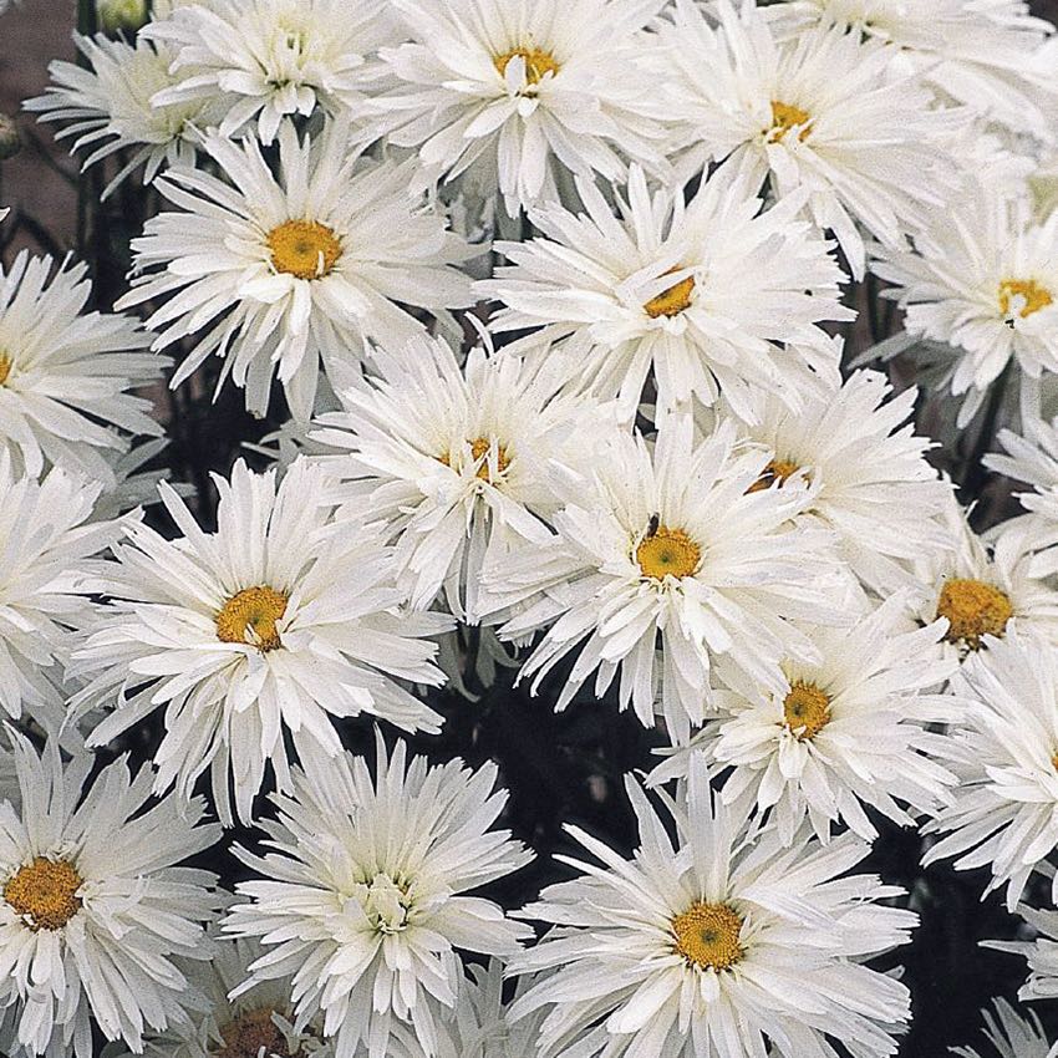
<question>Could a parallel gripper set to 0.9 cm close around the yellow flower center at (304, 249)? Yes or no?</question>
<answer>no</answer>
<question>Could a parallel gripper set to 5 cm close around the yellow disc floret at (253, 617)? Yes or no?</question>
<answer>yes</answer>
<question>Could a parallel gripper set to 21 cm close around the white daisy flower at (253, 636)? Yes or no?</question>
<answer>yes</answer>
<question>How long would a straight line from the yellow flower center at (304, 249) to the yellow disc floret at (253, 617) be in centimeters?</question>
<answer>11.8 cm</answer>
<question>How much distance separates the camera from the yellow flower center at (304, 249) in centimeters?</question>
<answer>71.6 cm</answer>
